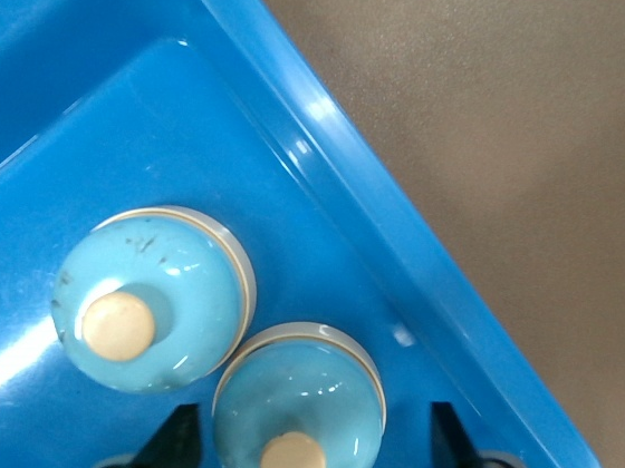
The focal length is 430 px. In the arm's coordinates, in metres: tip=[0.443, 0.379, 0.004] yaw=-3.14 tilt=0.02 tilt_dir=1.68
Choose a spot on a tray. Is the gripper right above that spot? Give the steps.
Tray: at (363, 154)
Going straight down, the gripper lands at: (314, 413)
Offset right in the picture ≈ 0.017 m
Offset up in the picture ≈ 0.094 m
Picture right, in the arm's axes = (cos(yaw), sin(yaw)) = (cos(-3.14), sin(-3.14)) = (-1.000, -0.002)
Picture up, in the arm's axes = (-sin(yaw), cos(yaw)) = (0.002, -1.000)
Move = offset right · picture right + offset up · picture up = 0.017 · (-1.000, -0.002) + 0.094 · (0.002, -1.000) = (-0.017, -0.094) m
Target = tip + move = (0.443, 0.379) + (-0.017, -0.094) = (0.426, 0.285) m
Length of the move = √((-0.017)² + (-0.094)²) = 0.096 m
Lined up (within 0.02 m)? 0.096 ≥ 0.02, so no
